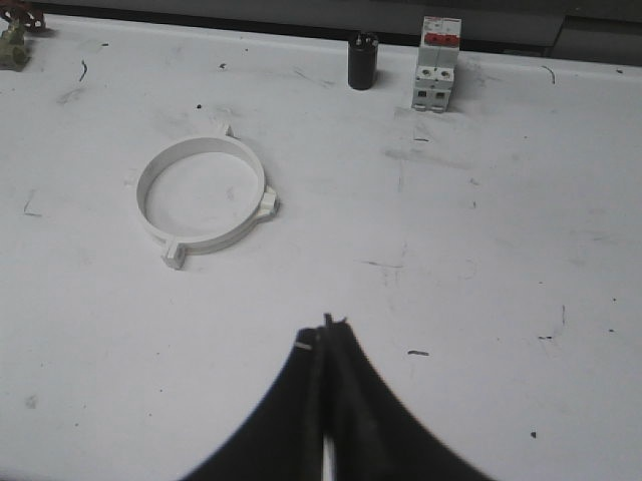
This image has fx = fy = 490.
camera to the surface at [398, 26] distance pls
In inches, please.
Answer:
~21.7 in
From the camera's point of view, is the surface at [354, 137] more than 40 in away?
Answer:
no
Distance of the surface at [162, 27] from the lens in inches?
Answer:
~23.2 in
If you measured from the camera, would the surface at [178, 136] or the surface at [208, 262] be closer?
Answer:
the surface at [208, 262]
